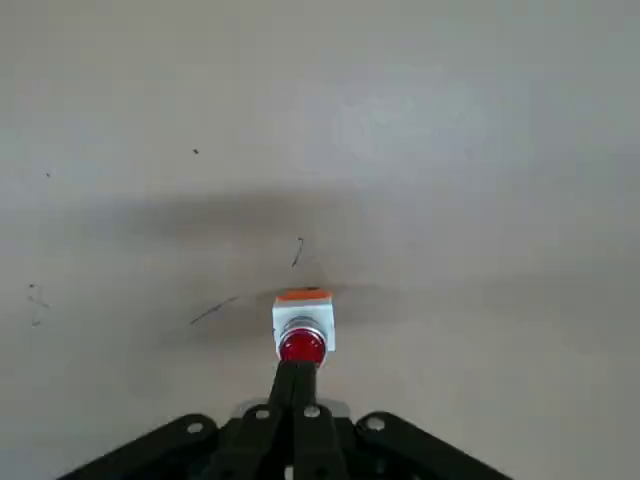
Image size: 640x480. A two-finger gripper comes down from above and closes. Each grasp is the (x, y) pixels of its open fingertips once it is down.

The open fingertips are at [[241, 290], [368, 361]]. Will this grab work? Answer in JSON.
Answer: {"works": true}

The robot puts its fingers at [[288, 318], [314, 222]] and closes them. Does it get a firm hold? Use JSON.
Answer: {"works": false, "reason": "finger_hits_object"}

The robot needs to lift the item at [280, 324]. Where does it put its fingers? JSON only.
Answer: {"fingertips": [[255, 330], [353, 321]]}

